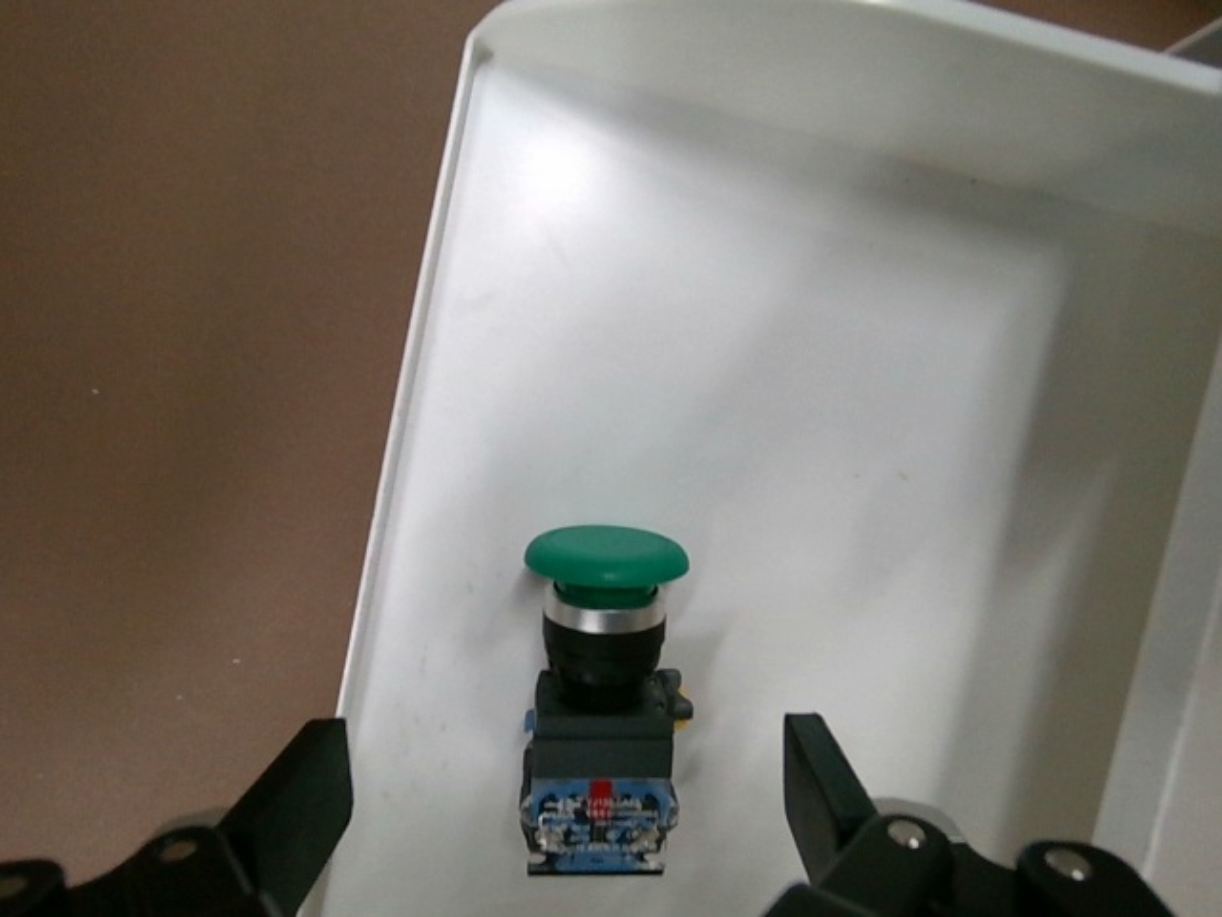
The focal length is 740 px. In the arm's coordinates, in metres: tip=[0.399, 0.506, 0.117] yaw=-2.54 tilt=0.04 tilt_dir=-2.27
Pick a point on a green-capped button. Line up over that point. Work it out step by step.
Green-capped button: at (606, 688)
Spot straight below the gripper: (567, 723)
Error right in the image ≈ 0.009 m
Error up in the image ≈ 0.008 m
Image right, in the arm's axes = (cos(yaw), sin(yaw)) = (cos(-2.54), sin(-2.54)) = (-0.824, -0.566)
Image up, in the arm's axes = (-sin(yaw), cos(yaw)) = (0.566, -0.824)
Move = error right × image right + error up × image up = 0.009 × (-0.824, -0.566) + 0.008 × (0.566, -0.824) = (-0.003, -0.012) m
New position = tip + move = (0.399, 0.506) + (-0.003, -0.012) = (0.396, 0.494) m
Length of the move = √((-0.003)² + (-0.012)²) = 0.012 m
Lined up before the move (within 0.02 m)? 0.012 < 0.02, so yes
